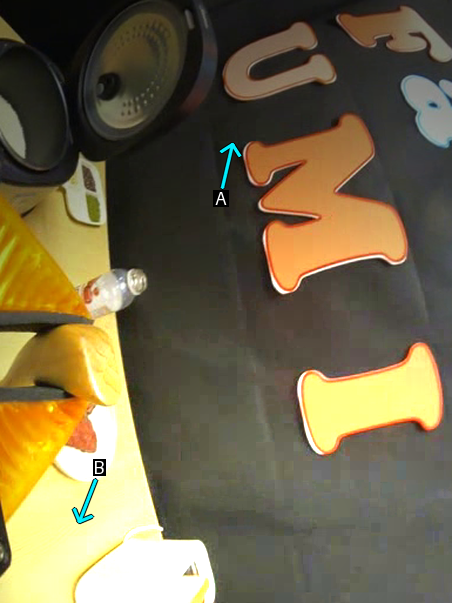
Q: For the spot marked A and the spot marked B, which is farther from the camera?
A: the spot marked A
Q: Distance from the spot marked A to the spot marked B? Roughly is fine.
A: 82 centimetres
